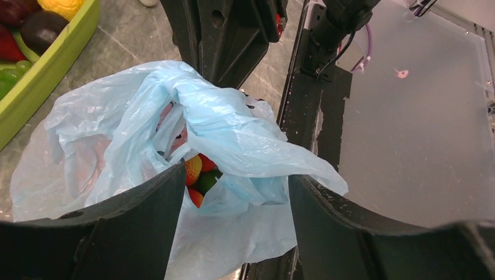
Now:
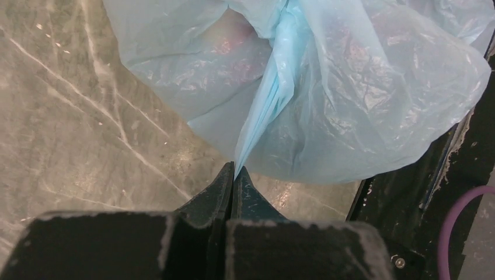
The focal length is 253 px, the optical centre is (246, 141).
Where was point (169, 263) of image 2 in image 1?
on the gripper
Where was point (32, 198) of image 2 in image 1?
out of view
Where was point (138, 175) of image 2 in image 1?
out of view
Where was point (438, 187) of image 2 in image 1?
[296, 268]
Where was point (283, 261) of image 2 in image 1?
on the gripper
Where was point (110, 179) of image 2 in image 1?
out of view
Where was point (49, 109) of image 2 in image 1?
out of view
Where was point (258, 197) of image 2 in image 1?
on the gripper
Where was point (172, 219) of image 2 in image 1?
on the gripper
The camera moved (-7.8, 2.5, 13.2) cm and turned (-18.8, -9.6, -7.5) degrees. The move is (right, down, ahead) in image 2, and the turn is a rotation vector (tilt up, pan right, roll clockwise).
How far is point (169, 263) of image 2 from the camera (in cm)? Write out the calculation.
Match in image 1: it moves with the camera, so can't triangulate
Depth by eye ≈ 3.4 cm
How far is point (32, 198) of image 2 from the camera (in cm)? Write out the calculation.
Match in image 1: out of view, so can't triangulate
Depth by eye ≈ 21.0 cm
